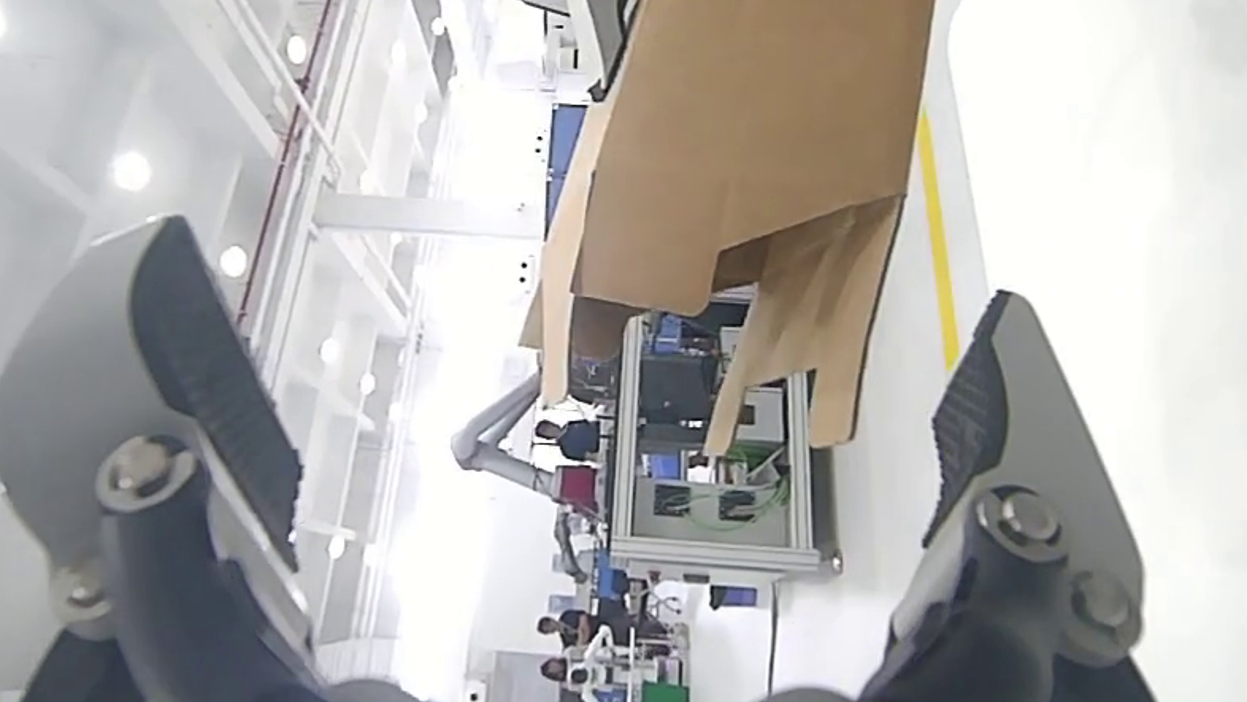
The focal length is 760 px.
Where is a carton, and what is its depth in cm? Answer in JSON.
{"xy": [779, 73], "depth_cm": 19.6}
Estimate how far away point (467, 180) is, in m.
7.377
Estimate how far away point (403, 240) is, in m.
7.568
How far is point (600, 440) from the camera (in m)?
3.479
